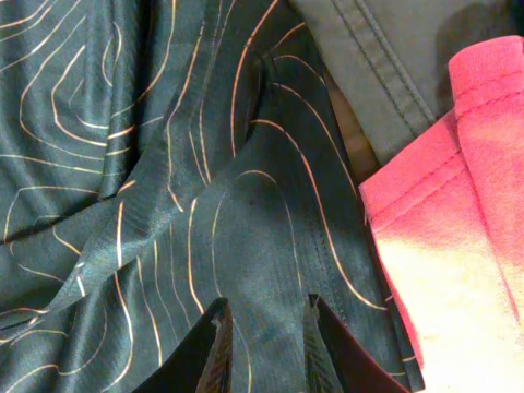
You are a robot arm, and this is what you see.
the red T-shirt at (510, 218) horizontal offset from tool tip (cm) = right 8
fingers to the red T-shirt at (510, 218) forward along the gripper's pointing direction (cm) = 3
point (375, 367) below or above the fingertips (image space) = below
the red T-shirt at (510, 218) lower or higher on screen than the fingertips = higher
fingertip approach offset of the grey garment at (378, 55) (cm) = 6
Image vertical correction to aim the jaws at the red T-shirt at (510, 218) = up
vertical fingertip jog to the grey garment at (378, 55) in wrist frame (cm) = up 6
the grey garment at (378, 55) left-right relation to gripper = right
